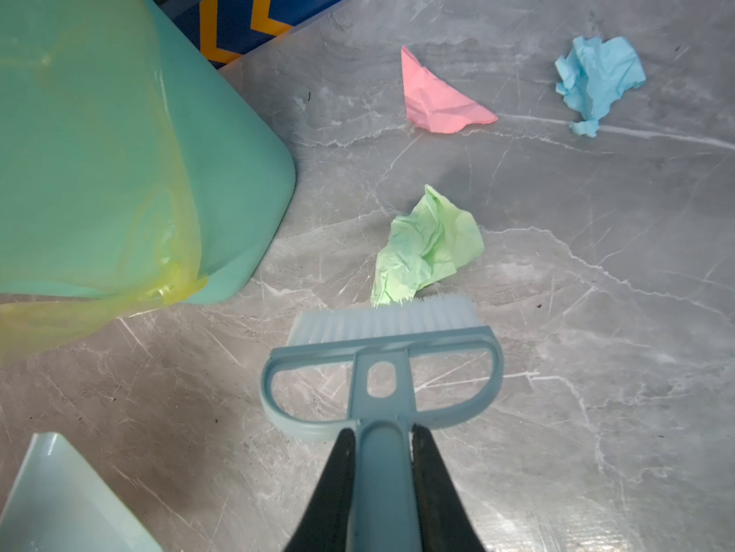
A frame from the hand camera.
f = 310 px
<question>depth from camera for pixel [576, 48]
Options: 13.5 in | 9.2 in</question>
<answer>9.2 in</answer>
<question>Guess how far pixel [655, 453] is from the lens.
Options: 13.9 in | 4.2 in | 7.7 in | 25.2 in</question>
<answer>7.7 in</answer>
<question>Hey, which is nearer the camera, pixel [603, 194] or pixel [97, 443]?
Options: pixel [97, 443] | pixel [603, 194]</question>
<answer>pixel [603, 194]</answer>
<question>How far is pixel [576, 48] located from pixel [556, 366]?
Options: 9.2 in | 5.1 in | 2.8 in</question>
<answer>9.2 in</answer>
